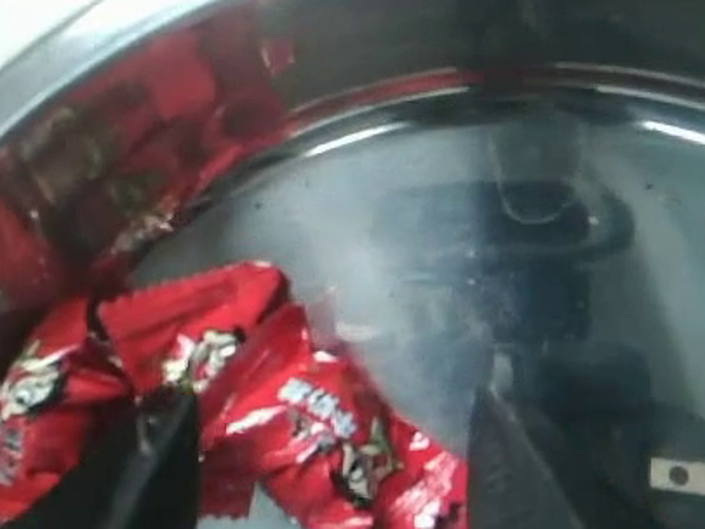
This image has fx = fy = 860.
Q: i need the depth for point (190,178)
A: 6 in
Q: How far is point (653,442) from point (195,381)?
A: 3 in
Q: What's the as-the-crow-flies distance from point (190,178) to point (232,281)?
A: 1 in
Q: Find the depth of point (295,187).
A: 6 in
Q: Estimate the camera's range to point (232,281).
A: 5 in
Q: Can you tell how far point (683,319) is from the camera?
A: 5 in
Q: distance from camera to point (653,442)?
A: 5 in
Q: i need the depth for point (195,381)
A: 5 in
